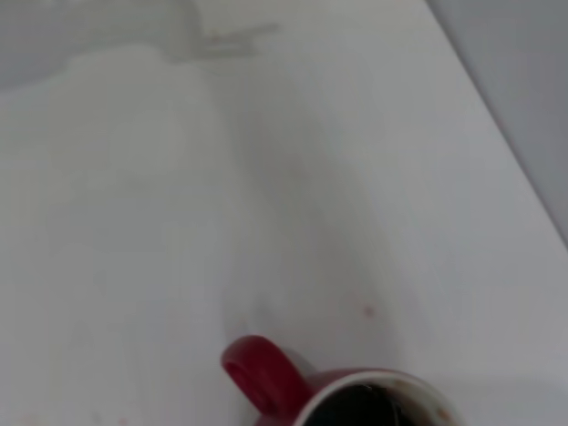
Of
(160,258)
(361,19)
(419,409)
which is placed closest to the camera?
(419,409)

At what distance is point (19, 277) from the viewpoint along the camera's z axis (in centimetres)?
29.1

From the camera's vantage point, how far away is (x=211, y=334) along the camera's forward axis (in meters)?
0.298

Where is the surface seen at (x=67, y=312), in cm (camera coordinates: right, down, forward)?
(-11.2, 5.2, 28.8)

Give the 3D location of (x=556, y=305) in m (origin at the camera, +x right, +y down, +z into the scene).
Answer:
(0.170, 0.058, 0.346)

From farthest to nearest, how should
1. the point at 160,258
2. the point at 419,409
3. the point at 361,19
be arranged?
the point at 361,19, the point at 160,258, the point at 419,409

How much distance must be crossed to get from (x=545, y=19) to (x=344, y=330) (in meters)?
0.215

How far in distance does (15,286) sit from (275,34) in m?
0.233

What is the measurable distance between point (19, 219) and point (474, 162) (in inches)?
11.22

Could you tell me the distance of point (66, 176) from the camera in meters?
0.318

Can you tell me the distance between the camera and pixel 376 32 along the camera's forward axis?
407mm

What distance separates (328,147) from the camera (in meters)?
0.360

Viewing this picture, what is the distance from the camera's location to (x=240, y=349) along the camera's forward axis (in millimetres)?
245

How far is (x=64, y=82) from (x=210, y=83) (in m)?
0.088

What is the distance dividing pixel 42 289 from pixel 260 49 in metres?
0.208

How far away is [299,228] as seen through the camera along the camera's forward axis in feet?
1.092

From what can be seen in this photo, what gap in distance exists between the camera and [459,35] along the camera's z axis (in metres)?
0.412

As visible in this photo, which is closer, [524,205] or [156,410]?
[156,410]

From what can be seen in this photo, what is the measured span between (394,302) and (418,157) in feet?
0.341

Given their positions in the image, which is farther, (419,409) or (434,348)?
(434,348)

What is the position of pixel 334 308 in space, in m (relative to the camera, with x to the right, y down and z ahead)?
(0.029, 0.055, 0.317)

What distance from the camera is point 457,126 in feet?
1.267
